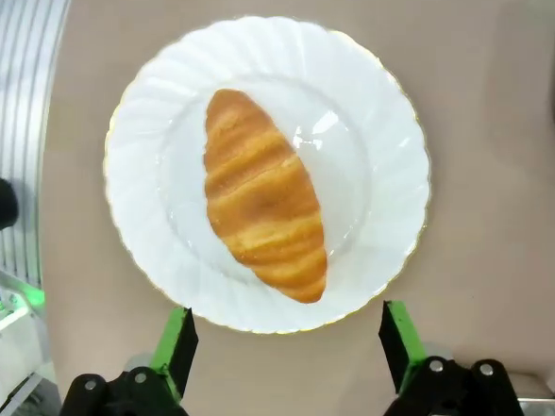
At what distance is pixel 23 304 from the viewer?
448 millimetres

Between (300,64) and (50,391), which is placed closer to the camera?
(300,64)

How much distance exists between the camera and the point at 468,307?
0.803ft

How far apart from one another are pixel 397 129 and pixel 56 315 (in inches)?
14.04

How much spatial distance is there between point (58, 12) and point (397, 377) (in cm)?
52.3

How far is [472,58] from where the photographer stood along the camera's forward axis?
19.3 cm

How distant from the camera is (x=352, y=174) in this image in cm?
21.6

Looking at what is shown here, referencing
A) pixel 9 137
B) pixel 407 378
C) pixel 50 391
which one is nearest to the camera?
pixel 407 378

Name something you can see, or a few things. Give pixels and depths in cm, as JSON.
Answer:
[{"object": "plate", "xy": [147, 100], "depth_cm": 20.9}, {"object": "bread", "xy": [262, 207], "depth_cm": 18.5}]

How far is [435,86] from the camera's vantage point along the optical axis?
0.202 m

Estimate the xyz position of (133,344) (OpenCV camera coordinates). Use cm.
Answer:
(-13.7, 13.0, 28.5)

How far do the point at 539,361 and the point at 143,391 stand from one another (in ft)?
1.236

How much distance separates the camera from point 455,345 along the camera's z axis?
0.256 metres

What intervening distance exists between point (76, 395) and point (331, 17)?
0.769 ft

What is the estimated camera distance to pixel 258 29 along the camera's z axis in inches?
7.49

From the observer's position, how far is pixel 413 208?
212 mm

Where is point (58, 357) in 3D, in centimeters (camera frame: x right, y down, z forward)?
(-25.4, 17.1, 30.9)
